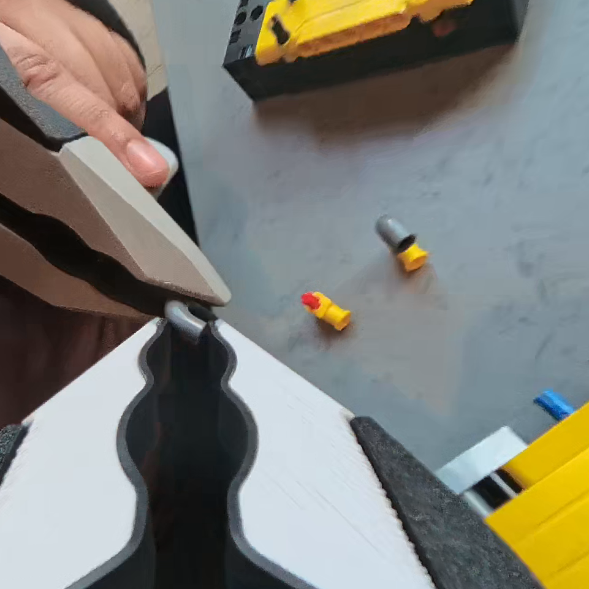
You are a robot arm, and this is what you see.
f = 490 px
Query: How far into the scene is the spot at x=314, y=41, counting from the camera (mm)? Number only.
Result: 193
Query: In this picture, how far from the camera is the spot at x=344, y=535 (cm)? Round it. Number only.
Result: 7
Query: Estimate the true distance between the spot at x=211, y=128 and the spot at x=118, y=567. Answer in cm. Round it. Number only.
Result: 23
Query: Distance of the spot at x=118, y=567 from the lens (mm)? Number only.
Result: 59
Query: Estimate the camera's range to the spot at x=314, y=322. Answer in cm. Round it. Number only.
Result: 19
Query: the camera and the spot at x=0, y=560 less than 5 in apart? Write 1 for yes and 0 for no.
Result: 1
